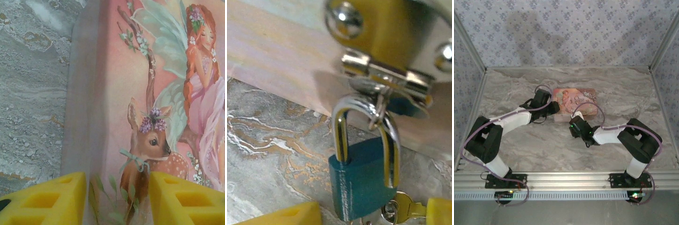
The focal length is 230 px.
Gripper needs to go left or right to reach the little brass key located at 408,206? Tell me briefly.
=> Going by the photo, right.
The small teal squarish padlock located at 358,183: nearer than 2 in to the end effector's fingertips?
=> yep
